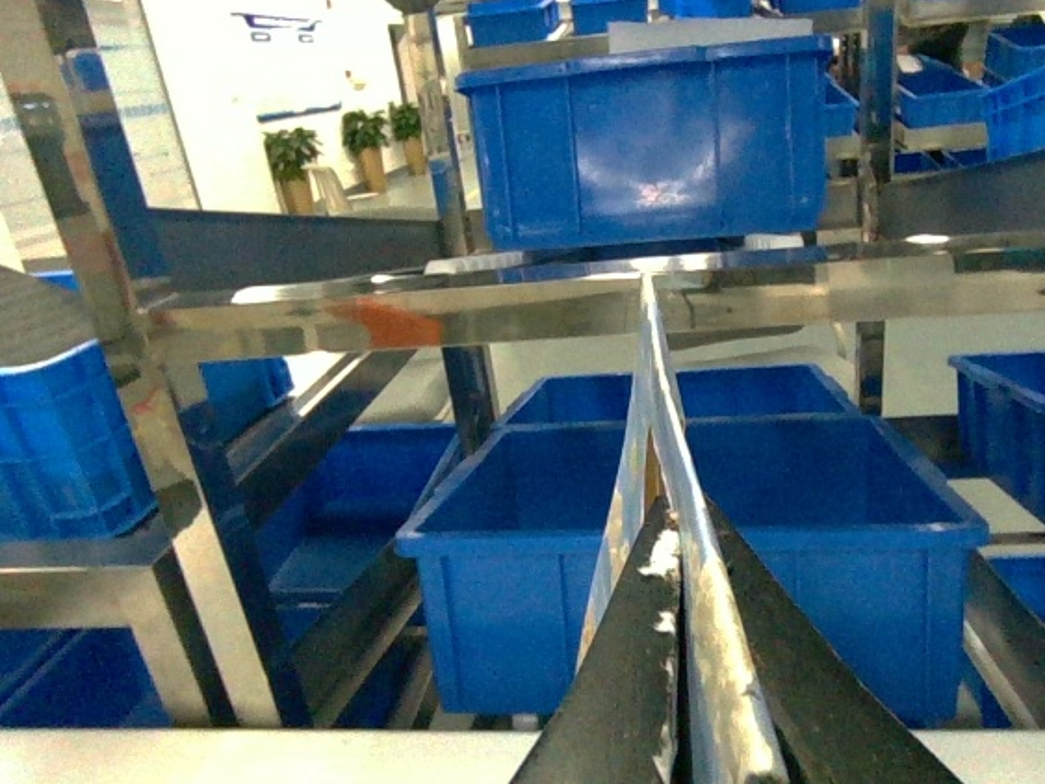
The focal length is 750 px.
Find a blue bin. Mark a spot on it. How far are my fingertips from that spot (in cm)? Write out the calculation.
Where the fingertips would meet: at (682, 521), depth: about 10.0 cm
Blue bin: at (580, 171), depth: about 71.1 cm
Ahead = object depth - fingertip depth = 71.1 - 10.0 = 61.1 cm
Right of the fingertips: about -4.5 cm
Down from the fingertips: about -19.5 cm
Total distance = sqrt(ahead^2 + right^2 + down^2) = sqrt(61.1^2 + (-4.5)^2 + (-19.5)^2) = 64.3 cm
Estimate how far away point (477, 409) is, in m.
1.234
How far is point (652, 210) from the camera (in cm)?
71.3
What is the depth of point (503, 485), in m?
0.899
